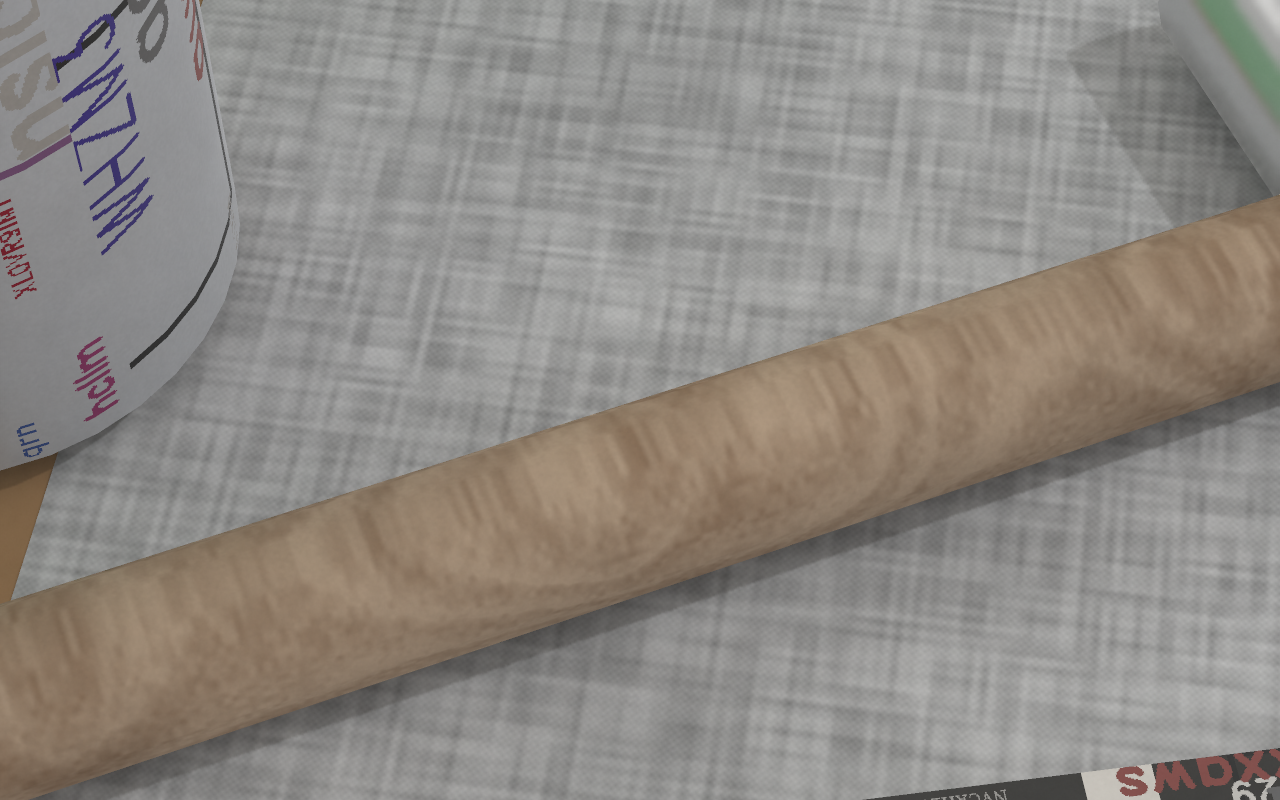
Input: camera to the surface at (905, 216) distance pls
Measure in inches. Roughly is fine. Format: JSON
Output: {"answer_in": 17}
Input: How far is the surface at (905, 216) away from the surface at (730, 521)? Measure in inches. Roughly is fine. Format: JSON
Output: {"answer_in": 3}
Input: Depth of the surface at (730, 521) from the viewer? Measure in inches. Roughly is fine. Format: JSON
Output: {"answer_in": 15}
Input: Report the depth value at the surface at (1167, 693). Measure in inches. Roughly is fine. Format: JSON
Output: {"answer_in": 16}
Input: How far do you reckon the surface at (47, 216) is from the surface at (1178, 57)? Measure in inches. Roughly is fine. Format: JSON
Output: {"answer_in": 7}
